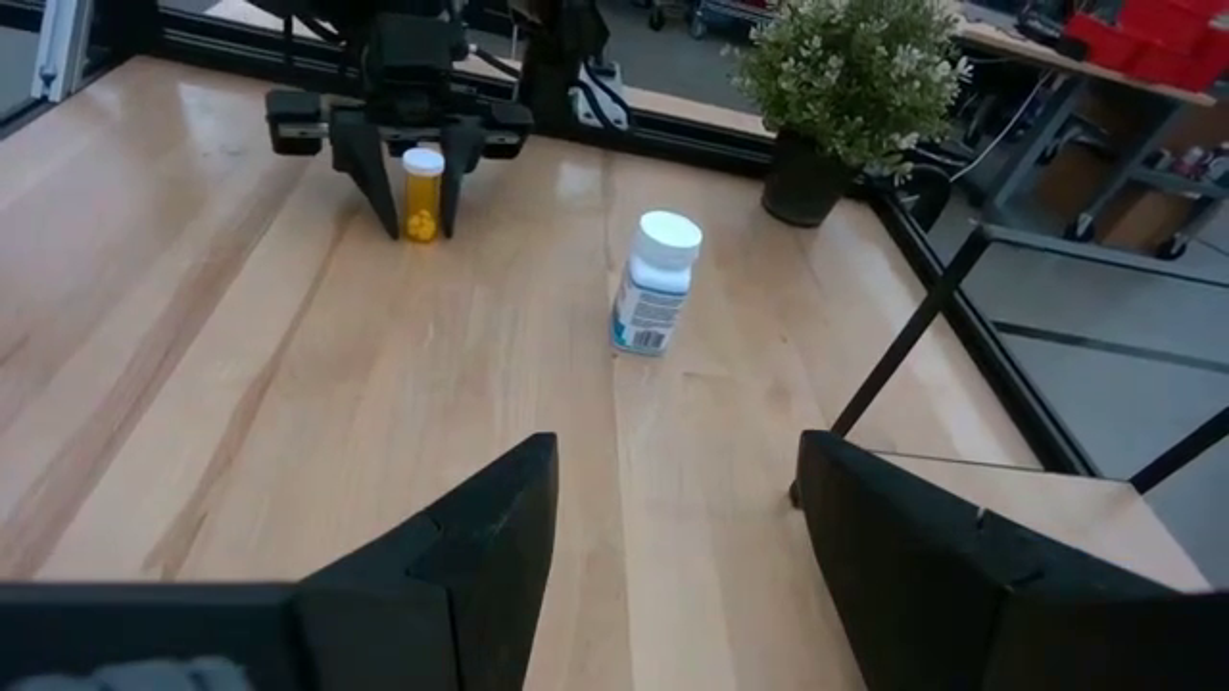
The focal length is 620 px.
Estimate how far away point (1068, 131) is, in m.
3.139
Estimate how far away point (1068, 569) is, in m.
0.060
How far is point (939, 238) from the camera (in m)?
2.676
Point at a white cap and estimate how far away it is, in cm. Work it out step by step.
Location: (667, 238)
Edge pixels: (640, 231), (697, 249)
Span in pixels = √((697 − 640)² + (249 − 231)²) = 60 px
Actual span ≈ 3.5 cm
Depth = focal length × actual span / span in pixels = 620 × 3.5 / 60 = 36.2 cm
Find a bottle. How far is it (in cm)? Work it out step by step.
Location: (655, 286)
Edge pixels: (634, 352), (677, 213)
Span in pixels = √((677 − 634)² + (352 − 213)²) = 145 px
Actual span ≈ 9.2 cm
Depth = focal length × actual span / span in pixels = 620 × 9.2 / 145 = 39.3 cm
